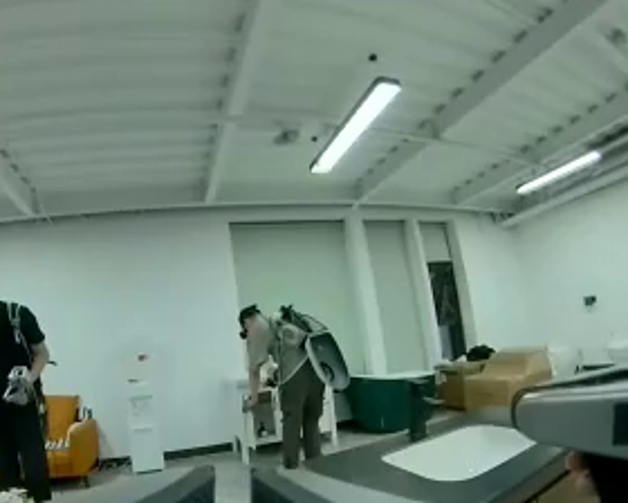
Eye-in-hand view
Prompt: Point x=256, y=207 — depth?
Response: 12.4 feet

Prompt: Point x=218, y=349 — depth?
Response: 10.2 feet

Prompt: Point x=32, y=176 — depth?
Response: 7.8 feet

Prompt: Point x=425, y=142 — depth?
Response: 10.4 feet

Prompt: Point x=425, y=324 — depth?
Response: 14.3 feet

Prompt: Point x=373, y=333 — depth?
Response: 12.9 feet

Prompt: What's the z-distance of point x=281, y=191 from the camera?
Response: 12.3 feet

